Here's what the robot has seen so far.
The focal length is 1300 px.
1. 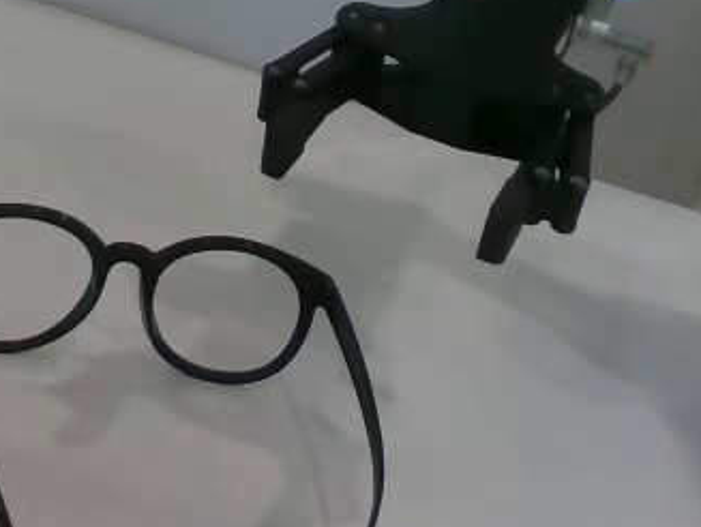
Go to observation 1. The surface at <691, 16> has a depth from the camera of 1981 mm.
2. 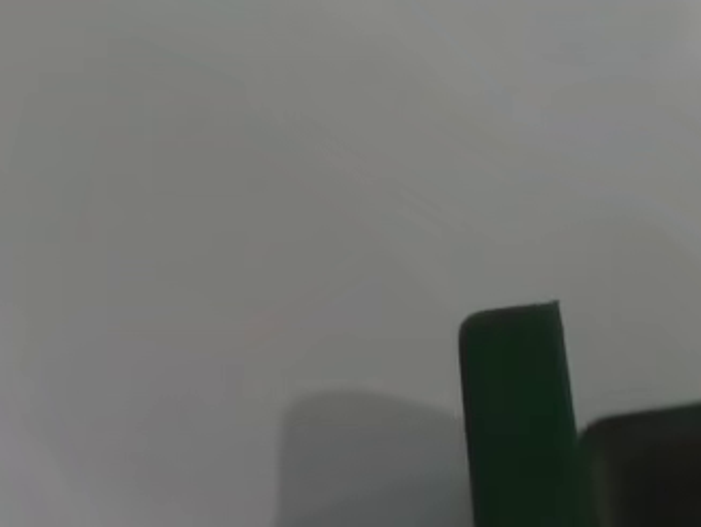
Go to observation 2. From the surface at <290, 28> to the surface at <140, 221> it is 61 mm.
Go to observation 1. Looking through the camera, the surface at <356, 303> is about 579 mm away.
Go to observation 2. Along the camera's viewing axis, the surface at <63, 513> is 269 mm out.
